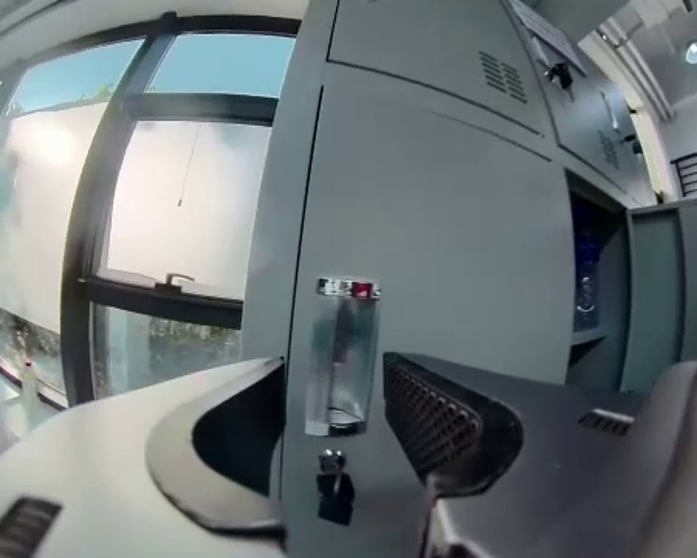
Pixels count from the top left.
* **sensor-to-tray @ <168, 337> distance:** No tray in view
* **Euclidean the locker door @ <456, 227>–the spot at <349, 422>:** 0.159 m
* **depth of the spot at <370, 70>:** 0.153 m
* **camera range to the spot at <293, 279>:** 0.142 m
